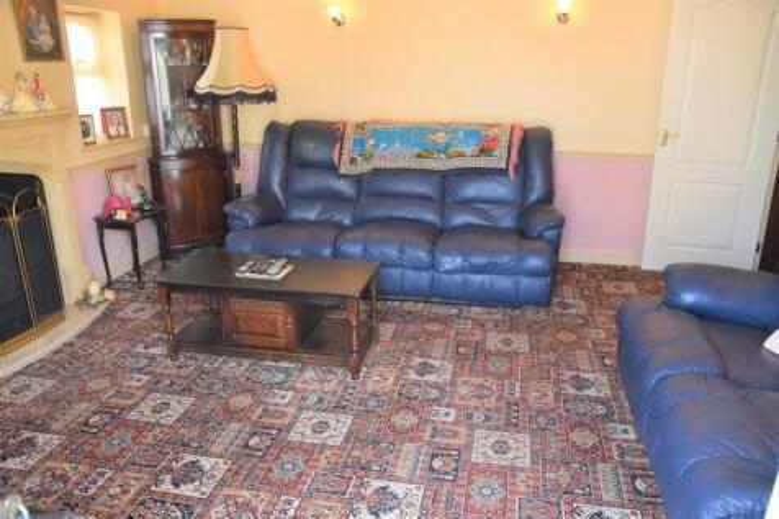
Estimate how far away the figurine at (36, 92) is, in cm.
310.2
